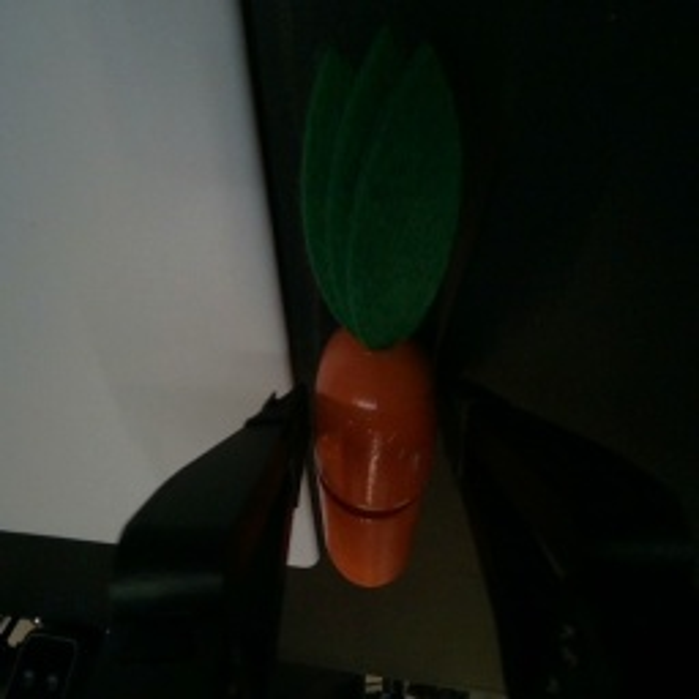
Distance of the spot at pixel (217,566) from the lens? No need to be exact. Reply in plain English.
Maybe 7 centimeters.
Where along the depth axis is the spot at pixel (288,77), counting from the camera? No need to be exact. Reply in plain English.
The spot at pixel (288,77) sits about 11 centimeters away.
whats closer to the camera the spot at pixel (487,53) or the spot at pixel (593,673)
Reply in plain English.
It looks like the spot at pixel (593,673) is nearer.
What's the camera depth reading for the spot at pixel (389,47)? No need to be exact. Reply in plain English.
Maybe 10 centimeters.
In terms of distance to the camera, which is greater: the spot at pixel (473,189) or the spot at pixel (184,506)? Reply in plain English.
That's the spot at pixel (473,189).
